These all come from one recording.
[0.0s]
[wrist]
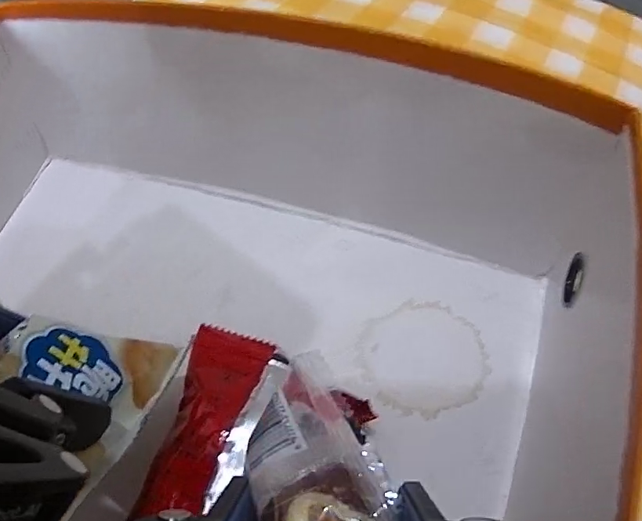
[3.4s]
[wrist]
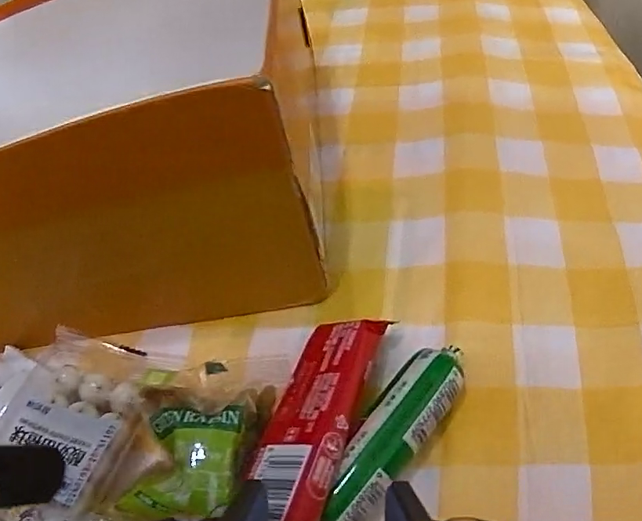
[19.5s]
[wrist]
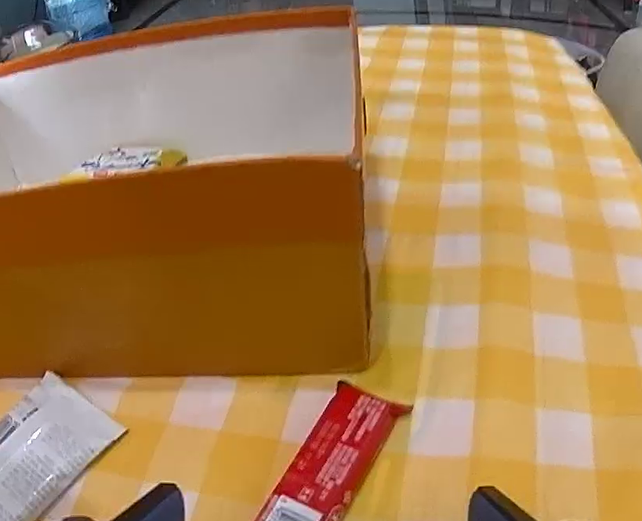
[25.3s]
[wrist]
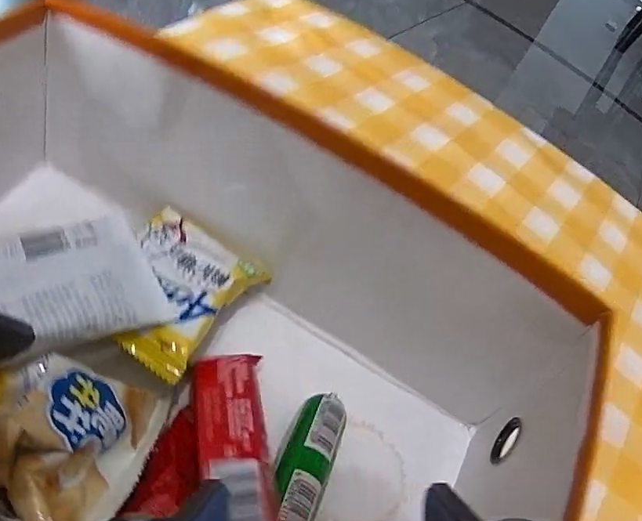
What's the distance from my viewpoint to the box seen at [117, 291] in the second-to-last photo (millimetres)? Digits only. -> 243
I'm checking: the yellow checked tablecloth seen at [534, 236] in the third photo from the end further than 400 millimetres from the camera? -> No.
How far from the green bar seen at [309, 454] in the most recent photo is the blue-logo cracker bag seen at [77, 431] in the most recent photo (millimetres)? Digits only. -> 92
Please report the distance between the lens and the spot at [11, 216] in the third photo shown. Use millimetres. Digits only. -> 219
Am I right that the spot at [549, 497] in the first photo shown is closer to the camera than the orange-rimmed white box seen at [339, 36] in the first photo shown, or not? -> Yes.
